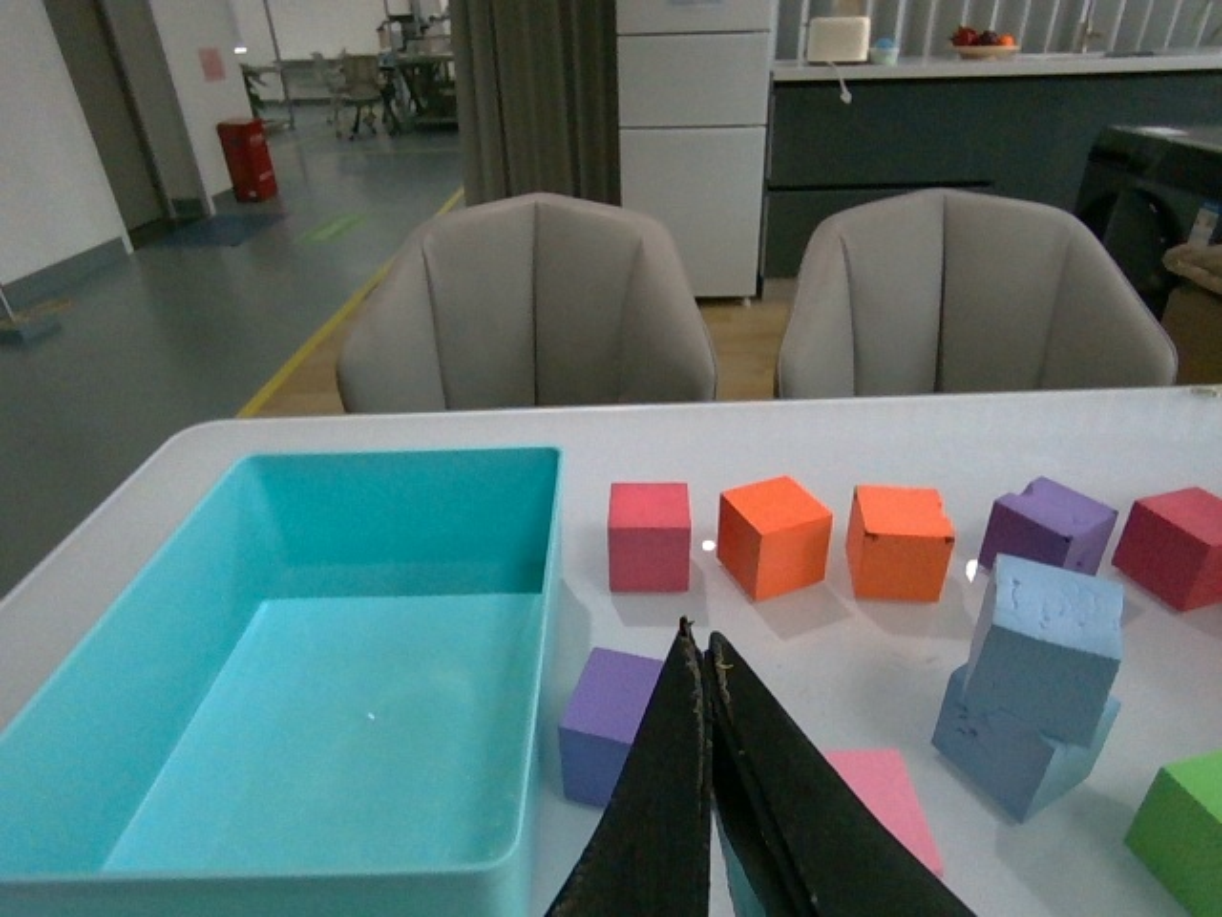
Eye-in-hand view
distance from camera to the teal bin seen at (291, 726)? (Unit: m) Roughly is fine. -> roughly 0.47 m
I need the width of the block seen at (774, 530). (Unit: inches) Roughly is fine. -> roughly 4 in
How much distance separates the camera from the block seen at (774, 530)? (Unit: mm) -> roughly 527 mm
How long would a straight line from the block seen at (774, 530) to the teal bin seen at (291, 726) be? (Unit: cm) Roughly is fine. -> roughly 34 cm
